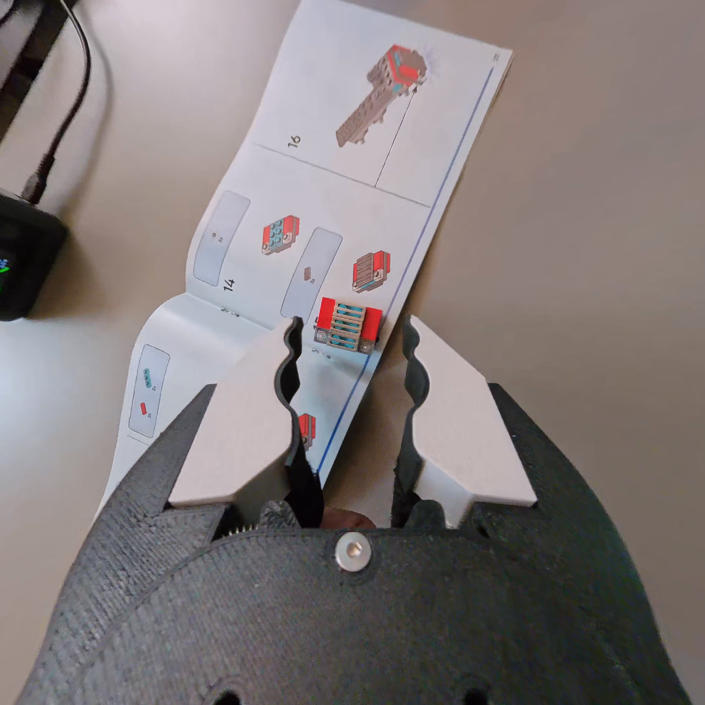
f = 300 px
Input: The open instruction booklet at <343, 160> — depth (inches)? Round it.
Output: 7 inches or so.
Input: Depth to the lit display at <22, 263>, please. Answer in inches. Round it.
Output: About 7 inches.
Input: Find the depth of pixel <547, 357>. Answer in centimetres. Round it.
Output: That's 16 centimetres.
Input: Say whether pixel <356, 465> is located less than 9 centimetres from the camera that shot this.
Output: No.
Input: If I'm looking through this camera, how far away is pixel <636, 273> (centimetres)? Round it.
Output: About 15 centimetres from the camera.
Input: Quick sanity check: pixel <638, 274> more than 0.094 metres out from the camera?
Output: Yes.
